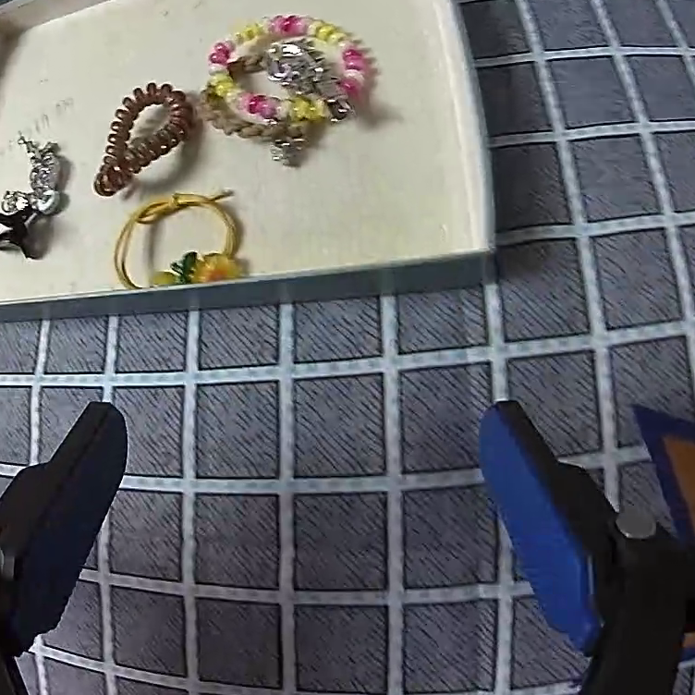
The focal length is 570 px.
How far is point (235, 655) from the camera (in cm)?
18.1
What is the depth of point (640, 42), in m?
0.22
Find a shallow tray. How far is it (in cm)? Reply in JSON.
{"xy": [385, 206], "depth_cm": 22.6}
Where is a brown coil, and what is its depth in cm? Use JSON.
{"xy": [123, 156], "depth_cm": 23.9}
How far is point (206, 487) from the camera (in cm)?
20.7
